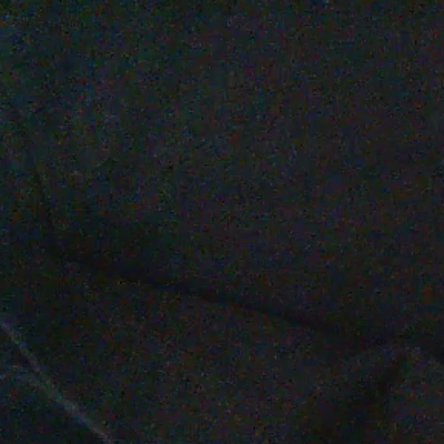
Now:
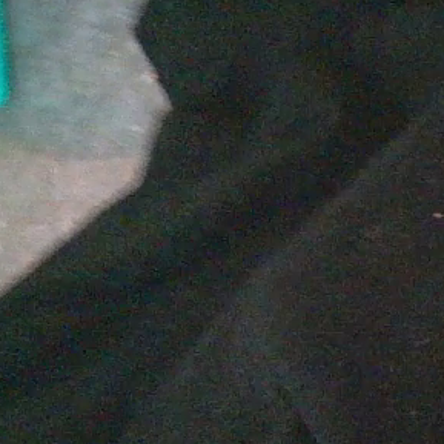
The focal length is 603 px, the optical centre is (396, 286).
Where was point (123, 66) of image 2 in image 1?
out of view
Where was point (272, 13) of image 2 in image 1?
out of view
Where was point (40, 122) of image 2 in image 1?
out of view
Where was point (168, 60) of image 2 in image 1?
out of view
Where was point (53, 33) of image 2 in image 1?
out of view
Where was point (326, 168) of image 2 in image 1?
out of view
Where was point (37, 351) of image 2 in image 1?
out of view
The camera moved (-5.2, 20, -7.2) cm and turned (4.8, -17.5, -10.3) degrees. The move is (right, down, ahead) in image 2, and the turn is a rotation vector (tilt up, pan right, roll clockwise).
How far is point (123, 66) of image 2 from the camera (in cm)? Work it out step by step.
Match in image 1: out of view, so can't triangulate
Estimated depth ≈ 38.4 cm
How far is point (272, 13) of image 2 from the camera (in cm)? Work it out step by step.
Match in image 1: out of view, so can't triangulate
Estimated depth ≈ 29.9 cm
